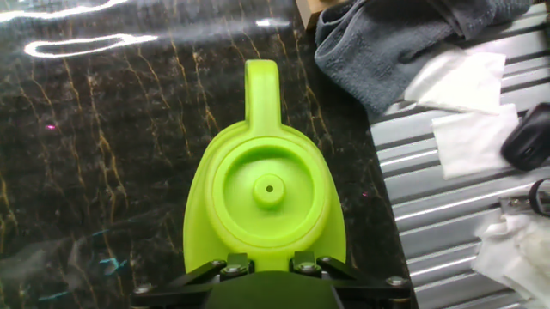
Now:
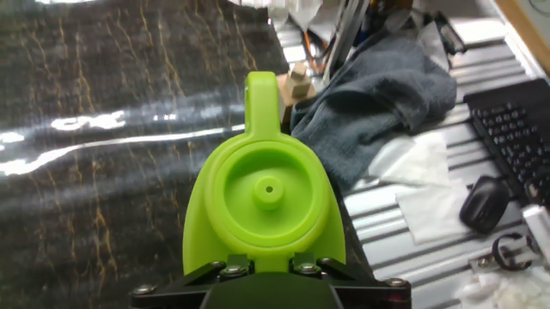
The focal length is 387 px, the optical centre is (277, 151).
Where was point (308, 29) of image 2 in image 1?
out of view
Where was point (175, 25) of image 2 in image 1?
out of view
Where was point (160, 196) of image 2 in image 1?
[166, 119]
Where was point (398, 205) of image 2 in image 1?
[432, 134]
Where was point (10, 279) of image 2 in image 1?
[22, 203]
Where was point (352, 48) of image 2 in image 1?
out of view
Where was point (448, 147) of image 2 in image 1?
[507, 63]
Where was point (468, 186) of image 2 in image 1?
[520, 113]
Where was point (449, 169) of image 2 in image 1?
[502, 92]
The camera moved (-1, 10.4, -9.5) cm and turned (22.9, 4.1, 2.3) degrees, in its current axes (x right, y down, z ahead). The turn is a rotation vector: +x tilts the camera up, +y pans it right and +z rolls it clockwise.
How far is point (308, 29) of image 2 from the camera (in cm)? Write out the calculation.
In image 1: out of view, so can't triangulate
Depth ≈ 78.5 cm
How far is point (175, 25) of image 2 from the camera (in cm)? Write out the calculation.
In image 1: out of view, so can't triangulate
Depth ≈ 75.3 cm
